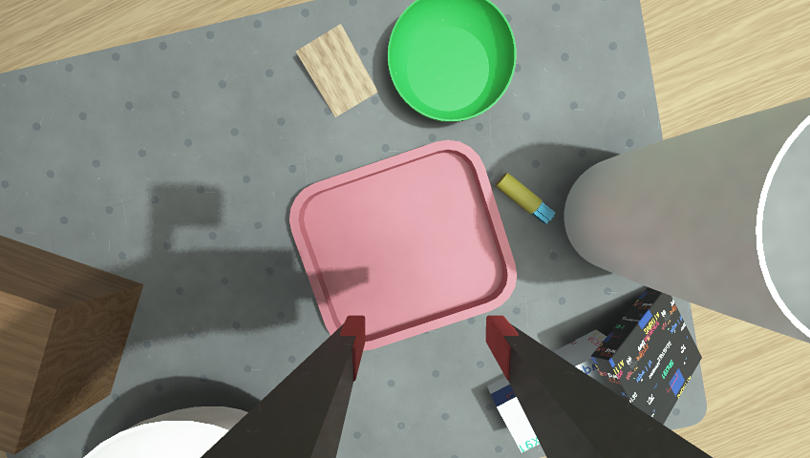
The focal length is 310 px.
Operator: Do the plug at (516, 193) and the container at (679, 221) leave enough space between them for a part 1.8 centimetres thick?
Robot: no
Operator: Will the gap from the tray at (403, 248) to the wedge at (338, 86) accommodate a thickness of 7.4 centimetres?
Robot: no
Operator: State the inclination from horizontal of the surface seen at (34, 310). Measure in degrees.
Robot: 0
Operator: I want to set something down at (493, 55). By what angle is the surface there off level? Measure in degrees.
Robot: 43
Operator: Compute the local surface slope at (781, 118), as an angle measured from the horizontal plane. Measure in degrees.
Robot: 89
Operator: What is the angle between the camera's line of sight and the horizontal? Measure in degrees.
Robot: 86
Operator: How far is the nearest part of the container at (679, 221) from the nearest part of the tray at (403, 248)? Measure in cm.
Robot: 5.3
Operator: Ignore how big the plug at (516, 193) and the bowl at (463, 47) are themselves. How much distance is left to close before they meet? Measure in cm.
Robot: 5.2
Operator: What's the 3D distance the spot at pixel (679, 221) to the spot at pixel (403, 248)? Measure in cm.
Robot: 17.8
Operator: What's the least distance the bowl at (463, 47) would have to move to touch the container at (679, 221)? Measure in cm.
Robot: 9.3
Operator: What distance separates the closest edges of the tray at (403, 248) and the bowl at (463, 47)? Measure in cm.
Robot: 1.3
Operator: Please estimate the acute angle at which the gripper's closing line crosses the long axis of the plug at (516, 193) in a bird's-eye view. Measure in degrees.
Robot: 38
